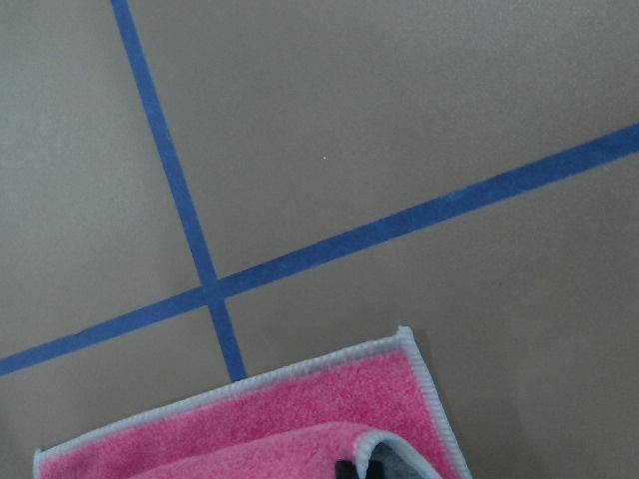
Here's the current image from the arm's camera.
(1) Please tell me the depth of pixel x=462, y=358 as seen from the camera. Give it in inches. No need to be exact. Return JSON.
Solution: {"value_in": 8}
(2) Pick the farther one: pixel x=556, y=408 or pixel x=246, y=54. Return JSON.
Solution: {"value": "pixel x=246, y=54"}
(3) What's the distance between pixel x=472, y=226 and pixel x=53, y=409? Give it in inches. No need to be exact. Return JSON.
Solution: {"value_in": 10}
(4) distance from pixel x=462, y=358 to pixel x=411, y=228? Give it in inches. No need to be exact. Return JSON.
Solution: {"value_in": 2}
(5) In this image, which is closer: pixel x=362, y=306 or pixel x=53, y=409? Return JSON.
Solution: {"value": "pixel x=362, y=306"}
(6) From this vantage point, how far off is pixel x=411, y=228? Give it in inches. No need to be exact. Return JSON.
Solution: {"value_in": 8}
